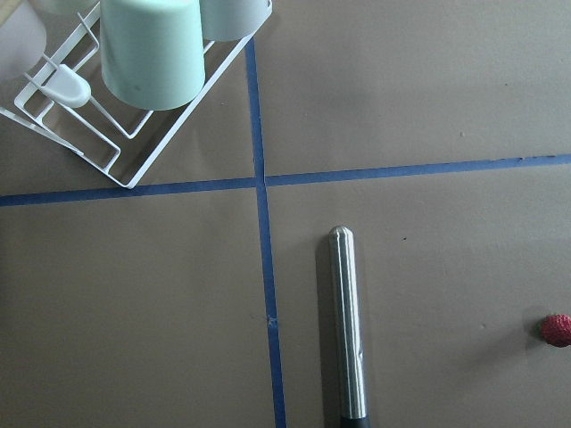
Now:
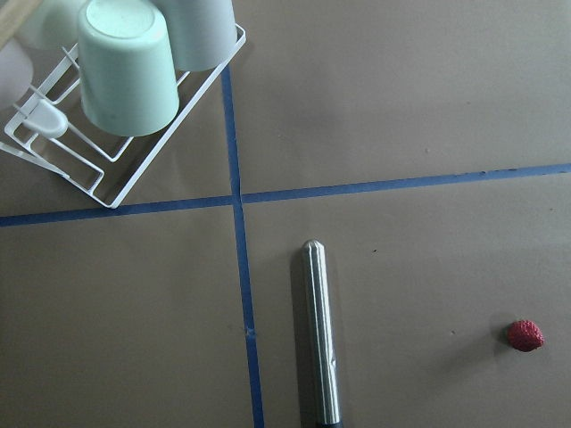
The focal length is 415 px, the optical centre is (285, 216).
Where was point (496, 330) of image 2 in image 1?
[529, 324]
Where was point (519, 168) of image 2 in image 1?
[558, 154]
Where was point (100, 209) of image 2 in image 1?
[116, 189]
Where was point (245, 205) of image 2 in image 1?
[269, 188]
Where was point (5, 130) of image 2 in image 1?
[15, 103]
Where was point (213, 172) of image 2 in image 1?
[236, 152]
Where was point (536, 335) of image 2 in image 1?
out of view
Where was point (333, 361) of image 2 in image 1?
[360, 353]
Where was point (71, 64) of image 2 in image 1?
[86, 32]
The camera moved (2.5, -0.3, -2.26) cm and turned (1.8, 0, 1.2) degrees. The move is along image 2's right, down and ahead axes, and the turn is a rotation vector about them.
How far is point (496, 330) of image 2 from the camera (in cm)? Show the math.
In image 1: (529, 324)
Lens distortion: small
Corrected for the turn = (529, 324) rotated by (-1.8, 0, -1.2) degrees = (533, 333)
Shift in x = 533 - 496 = 37 px
Pixels from centre = 533 - 285 = 248 px
Depth = (focal length * move right - pixels from centre * move ahead) / shift = (415 * 2.5 - 248 * (-2.26)) / 37 = (1037.5 - (-560.48)) / 37 = 1597.98 / 37 = 43.2 cm
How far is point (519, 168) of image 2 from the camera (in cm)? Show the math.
In image 1: (558, 154)
Lens distortion: small
Corrected for the turn = (558, 154) rotated by (-1.8, 0, -1.2) degrees = (556, 162)
Shift in x = 556 - 519 = 37 px
Pixels from centre = 556 - 285 = 271 px
Depth = (focal length * move right - pixels from centre * move ahead) / shift = (415 * 2.5 - 271 * (-2.26)) / 37 = (1037.5 - (-612.46)) / 37 = 1649.96 / 37 = 44.6 cm
